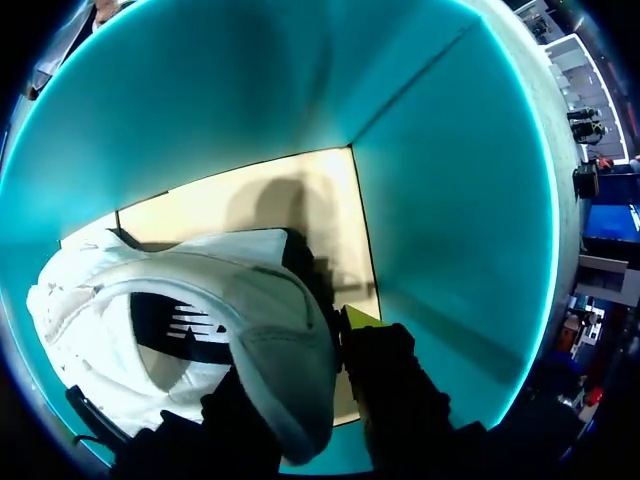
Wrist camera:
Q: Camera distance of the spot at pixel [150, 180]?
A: Somewhere near 3.8 in.
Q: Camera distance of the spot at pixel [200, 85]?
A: Somewhere near 1.8 in.
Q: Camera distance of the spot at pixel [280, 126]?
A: Somewhere near 3.7 in.
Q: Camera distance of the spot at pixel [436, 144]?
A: Somewhere near 2.7 in.
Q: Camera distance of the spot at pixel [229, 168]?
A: Somewhere near 5.1 in.
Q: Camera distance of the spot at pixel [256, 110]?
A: Somewhere near 2.8 in.
